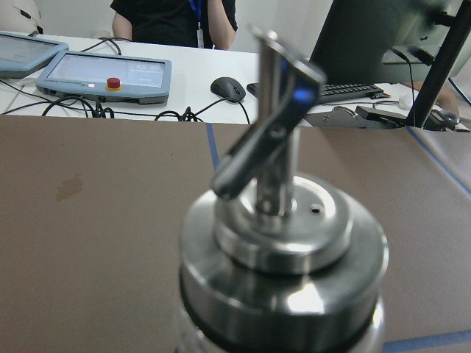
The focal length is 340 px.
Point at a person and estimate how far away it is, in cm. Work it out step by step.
Location: (174, 18)
Endpoints: (112, 25), (237, 25)
Span in pixels = 237 - 112 = 125 px
True span ≈ 56.6 cm
Distance from the camera = focal length × true span / span in pixels = 340 × 56.6 / 125 = 154.0 cm
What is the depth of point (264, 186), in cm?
14.8
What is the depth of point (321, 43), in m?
0.644
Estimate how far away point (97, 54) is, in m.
0.937
